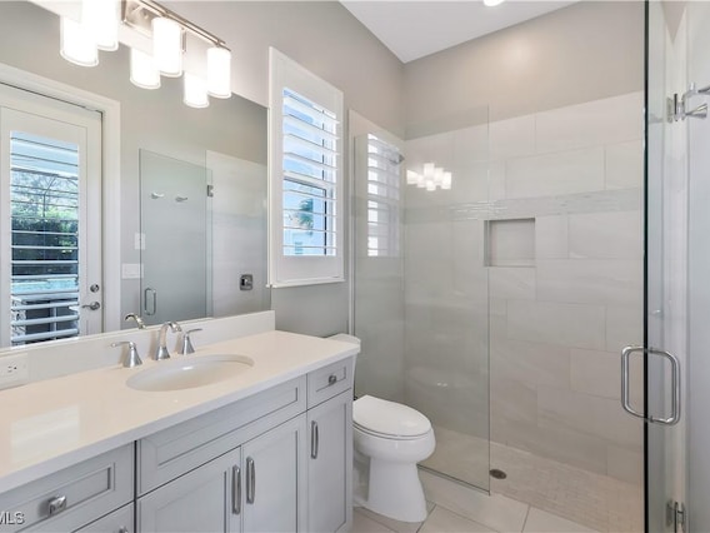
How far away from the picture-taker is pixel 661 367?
1512mm

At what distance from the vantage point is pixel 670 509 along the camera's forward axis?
1.58m

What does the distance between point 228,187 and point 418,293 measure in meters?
1.45

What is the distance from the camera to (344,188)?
2.46 m

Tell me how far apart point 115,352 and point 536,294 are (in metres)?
2.29

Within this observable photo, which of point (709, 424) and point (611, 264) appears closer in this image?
point (709, 424)

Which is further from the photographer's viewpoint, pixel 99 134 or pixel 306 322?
pixel 306 322

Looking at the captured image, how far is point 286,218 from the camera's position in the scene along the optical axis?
6.69 feet

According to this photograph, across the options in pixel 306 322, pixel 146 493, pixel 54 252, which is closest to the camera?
pixel 146 493

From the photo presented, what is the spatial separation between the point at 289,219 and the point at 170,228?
643 mm

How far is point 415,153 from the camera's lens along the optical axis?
2.64 meters

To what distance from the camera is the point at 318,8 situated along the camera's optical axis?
2233 mm

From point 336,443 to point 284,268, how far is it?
0.87 meters

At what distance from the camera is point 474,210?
255 centimetres

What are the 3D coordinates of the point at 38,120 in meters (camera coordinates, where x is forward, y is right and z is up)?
(1.20, -1.00, 0.46)

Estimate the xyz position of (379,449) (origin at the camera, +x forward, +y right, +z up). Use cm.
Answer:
(188, 11, -86)

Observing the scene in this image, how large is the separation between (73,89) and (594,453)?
3058mm

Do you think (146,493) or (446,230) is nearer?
(146,493)

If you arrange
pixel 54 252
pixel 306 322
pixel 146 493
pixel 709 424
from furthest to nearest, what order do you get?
pixel 306 322 → pixel 709 424 → pixel 54 252 → pixel 146 493

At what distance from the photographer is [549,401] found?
8.15 feet

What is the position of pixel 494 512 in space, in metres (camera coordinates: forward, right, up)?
(2.00, 0.69, -1.22)

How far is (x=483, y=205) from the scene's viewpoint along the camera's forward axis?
2.57 metres

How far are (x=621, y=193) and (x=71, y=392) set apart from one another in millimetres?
2706
